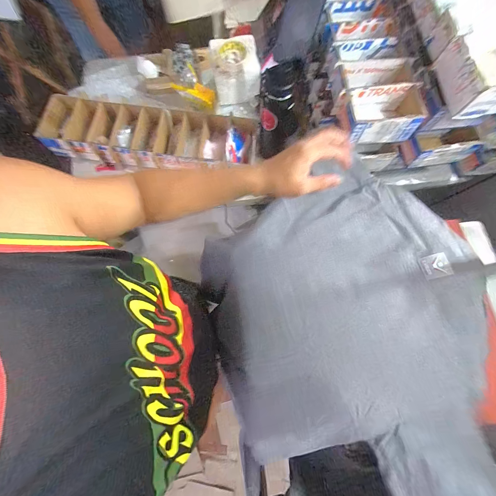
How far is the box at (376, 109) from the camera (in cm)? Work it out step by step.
Edges: (336, 115), (423, 99)
Actual size: about 20.4 cm
Size in pixels = sqrt((423 - 336)^2 + (115 - 99)^2) = 88 px
Focal length: about 240 px
Distance = focal length * actual size / size in pixels = 240 * 20.4 / 88 = 55.6 cm
